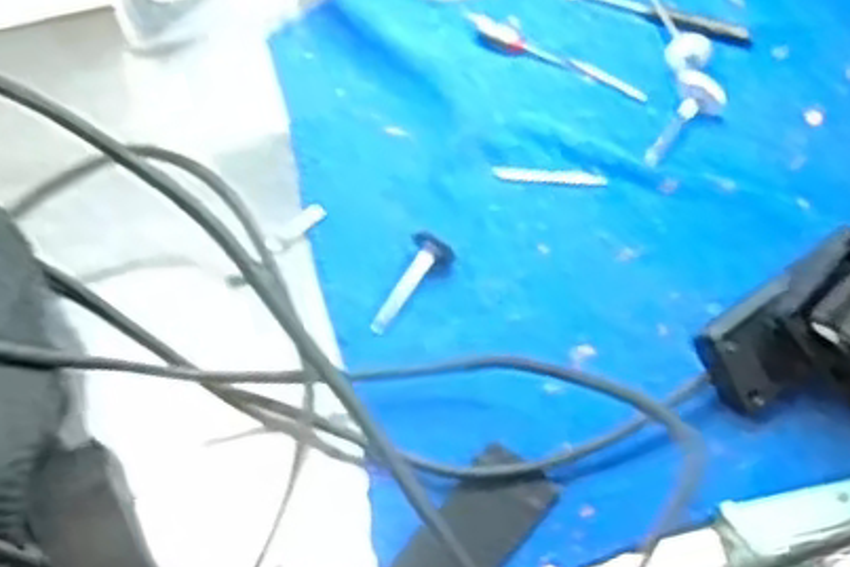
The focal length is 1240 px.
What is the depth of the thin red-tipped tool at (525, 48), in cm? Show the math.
Edges: (472, 28), (643, 91)
Physical span across the view ≈ 7.8 cm
Apparent span = √((643 − 472)² + (91 − 28)²) = 182 px
Depth = focal length × physical span / apparent span = 1240 × 7.8 / 182 = 53.1 cm
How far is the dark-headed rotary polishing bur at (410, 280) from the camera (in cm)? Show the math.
Edges: (434, 234), (380, 335)
Physical span across the view ≈ 4.3 cm
Apparent span = √((434 − 380)² + (335 − 234)²) = 115 px
Depth = focal length × physical span / apparent span = 1240 × 4.3 / 115 = 46.4 cm
